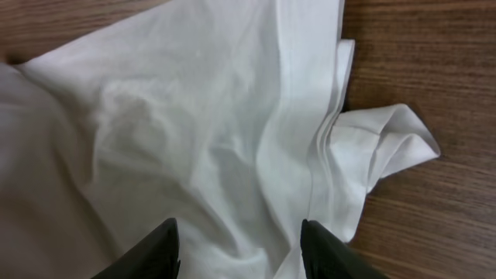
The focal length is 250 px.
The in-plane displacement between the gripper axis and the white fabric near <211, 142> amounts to 2.3 centimetres left and 0.1 centimetres up.
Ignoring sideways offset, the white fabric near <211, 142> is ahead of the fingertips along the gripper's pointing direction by 7.6 centimetres.
